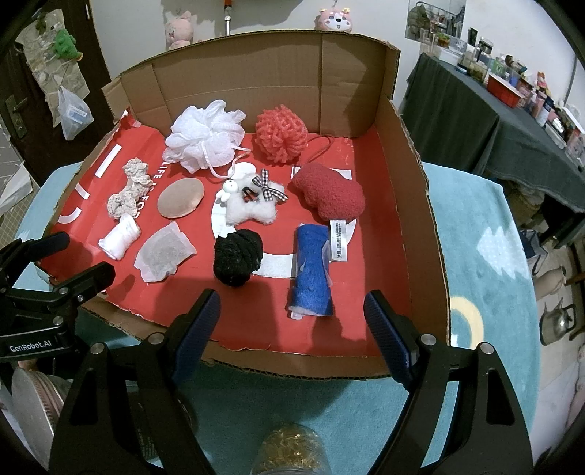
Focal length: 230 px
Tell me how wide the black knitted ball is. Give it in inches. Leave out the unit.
1.4
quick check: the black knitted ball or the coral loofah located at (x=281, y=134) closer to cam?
black knitted ball
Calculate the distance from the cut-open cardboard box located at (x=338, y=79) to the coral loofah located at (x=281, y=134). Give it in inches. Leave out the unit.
3.7
